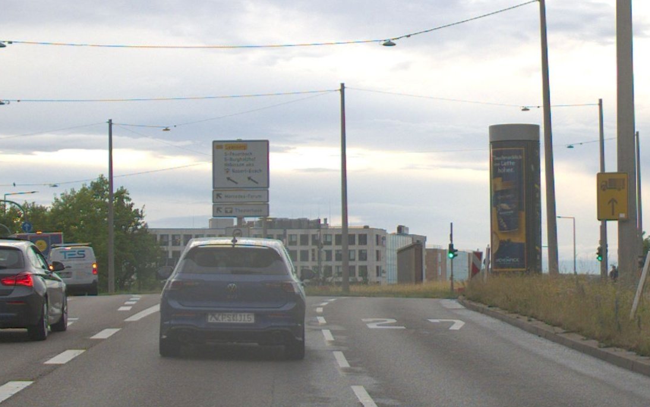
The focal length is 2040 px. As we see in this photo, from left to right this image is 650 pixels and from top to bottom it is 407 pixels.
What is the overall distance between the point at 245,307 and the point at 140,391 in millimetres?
5441

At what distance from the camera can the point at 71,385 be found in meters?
18.3

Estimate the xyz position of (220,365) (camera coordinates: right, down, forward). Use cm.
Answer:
(-112, 171, 2170)

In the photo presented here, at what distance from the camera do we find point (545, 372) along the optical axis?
835 inches

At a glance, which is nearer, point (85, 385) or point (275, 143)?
point (85, 385)

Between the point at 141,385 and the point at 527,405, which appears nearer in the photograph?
the point at 527,405

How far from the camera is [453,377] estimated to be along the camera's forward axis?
20210mm

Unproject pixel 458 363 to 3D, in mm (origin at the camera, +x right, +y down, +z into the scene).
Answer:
(1489, 1768, 22675)

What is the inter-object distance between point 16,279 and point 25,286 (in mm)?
191

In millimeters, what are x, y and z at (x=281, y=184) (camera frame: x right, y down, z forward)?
(-1607, -682, 75658)

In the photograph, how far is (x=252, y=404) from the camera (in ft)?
54.9

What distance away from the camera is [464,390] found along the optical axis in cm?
1878

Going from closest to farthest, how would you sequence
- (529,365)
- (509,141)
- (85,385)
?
(85,385) → (529,365) → (509,141)

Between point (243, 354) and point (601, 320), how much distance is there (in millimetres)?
7693

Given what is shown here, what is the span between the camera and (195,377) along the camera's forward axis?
19.6m

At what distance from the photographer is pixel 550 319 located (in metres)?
32.0

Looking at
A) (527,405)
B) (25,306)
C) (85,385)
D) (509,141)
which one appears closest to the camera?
(527,405)

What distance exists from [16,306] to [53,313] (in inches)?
25.8

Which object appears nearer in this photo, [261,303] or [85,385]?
[85,385]

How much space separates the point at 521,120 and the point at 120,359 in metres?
36.1

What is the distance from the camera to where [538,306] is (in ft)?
117

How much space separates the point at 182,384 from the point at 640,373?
5242mm

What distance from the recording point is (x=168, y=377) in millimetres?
19460
